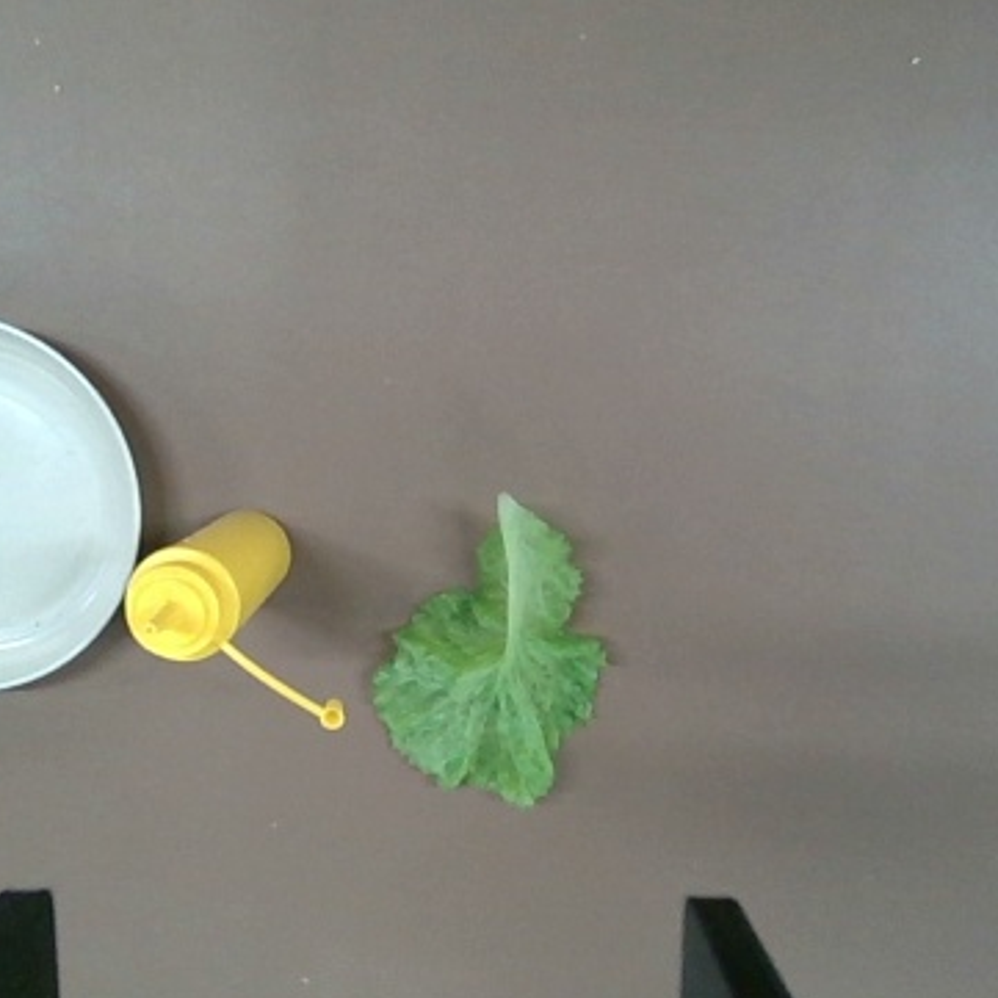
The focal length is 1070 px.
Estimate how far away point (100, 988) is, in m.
0.62
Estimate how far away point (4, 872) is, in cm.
60.9
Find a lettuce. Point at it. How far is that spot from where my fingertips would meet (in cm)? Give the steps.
Where the fingertips would meet: at (379, 922), depth ≈ 16.4 cm
Lettuce: at (501, 667), depth ≈ 55.8 cm
Forward = object depth - fingertip depth = 55.8 - 16.4 = 39.4 cm
Right of the fingertips ≈ 3.8 cm
Down from the fingertips ≈ 1.1 cm
Distance = √(forward² + right² + down²) = √(39.4² + 3.8² + 1.1²) = 39.6 cm
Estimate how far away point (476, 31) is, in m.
0.53
